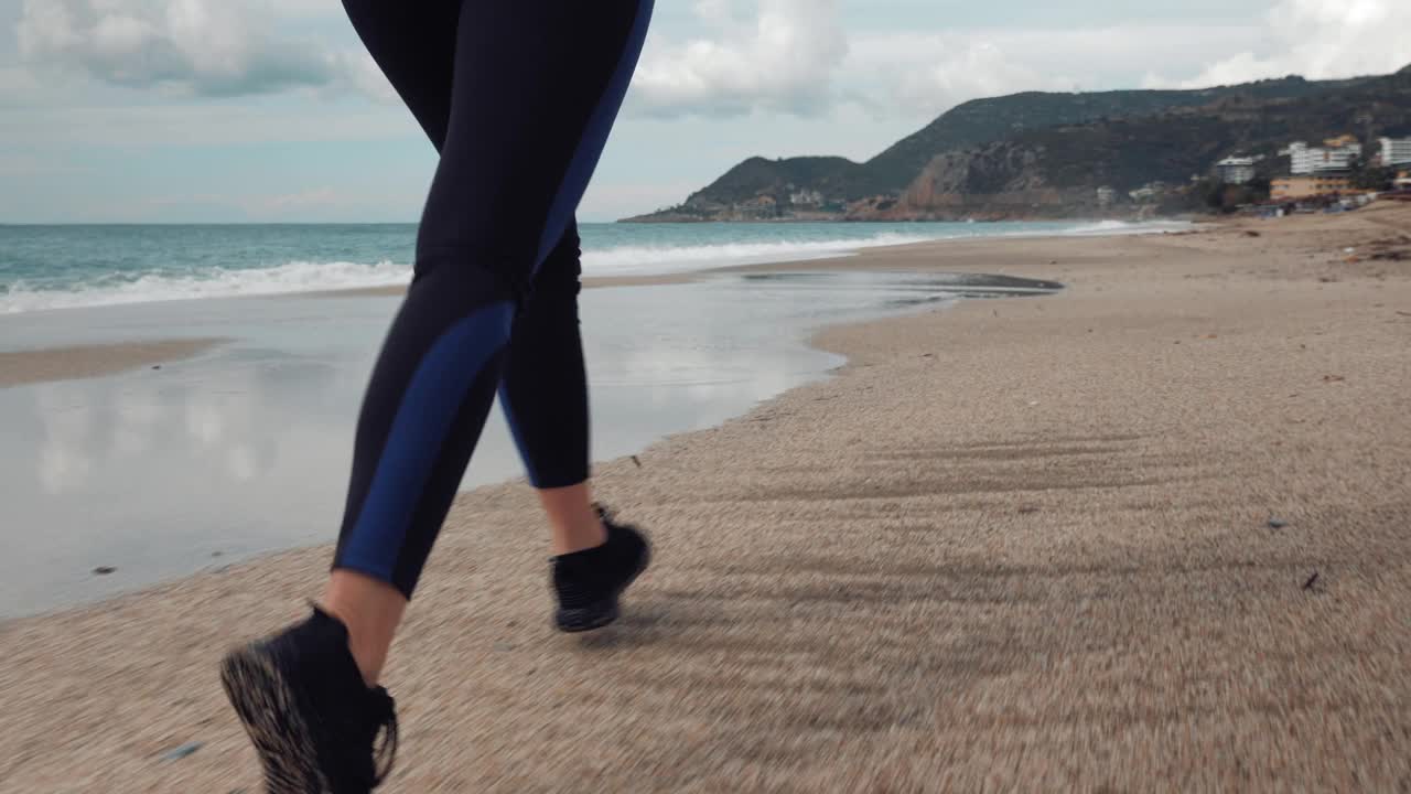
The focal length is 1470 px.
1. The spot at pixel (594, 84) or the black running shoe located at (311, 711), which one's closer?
black running shoe located at (311, 711)
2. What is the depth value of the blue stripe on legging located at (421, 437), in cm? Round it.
158
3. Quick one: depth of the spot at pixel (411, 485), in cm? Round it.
156
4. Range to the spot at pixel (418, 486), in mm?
1561
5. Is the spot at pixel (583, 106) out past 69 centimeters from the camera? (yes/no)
Yes
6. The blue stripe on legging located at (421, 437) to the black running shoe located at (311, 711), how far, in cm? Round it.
30
